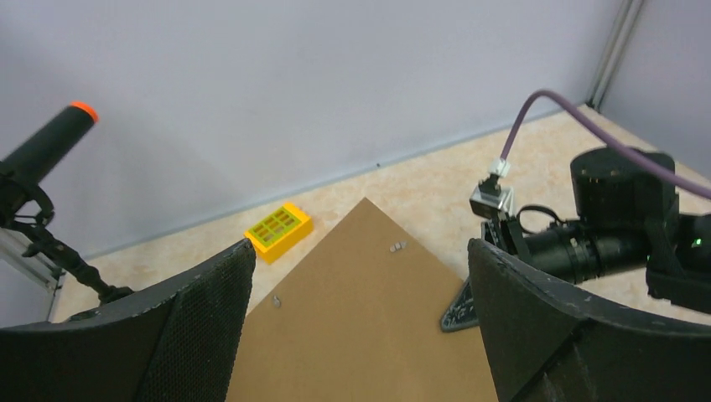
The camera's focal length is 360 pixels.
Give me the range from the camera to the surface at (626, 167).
It's roughly 29.1 centimeters from the lens.
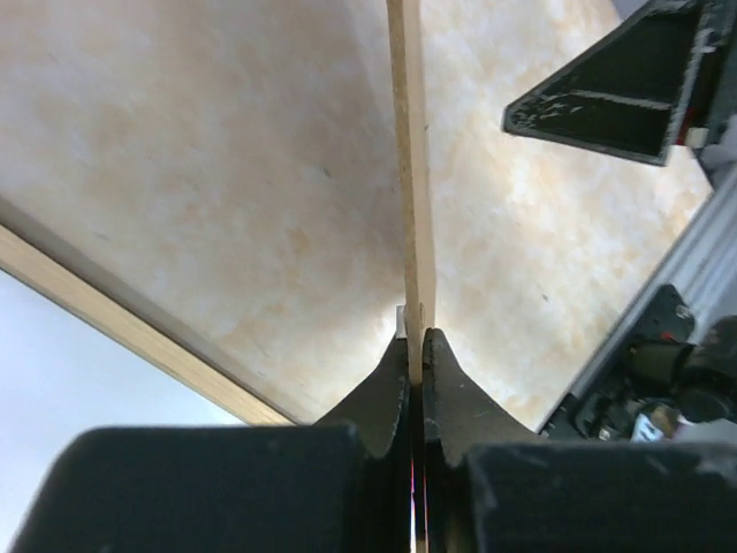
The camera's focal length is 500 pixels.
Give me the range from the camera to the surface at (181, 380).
It's roughly 33.6 centimeters from the lens.
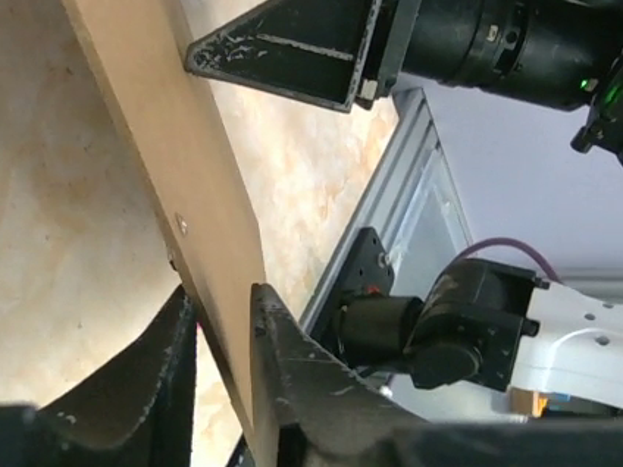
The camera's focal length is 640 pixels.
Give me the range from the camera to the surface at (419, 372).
It's roughly 47.3 centimeters from the lens.
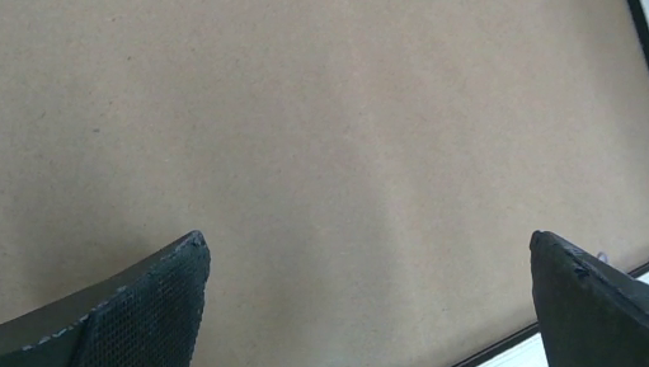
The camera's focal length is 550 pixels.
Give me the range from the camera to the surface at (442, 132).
It's roughly 23.7 centimeters from the lens.
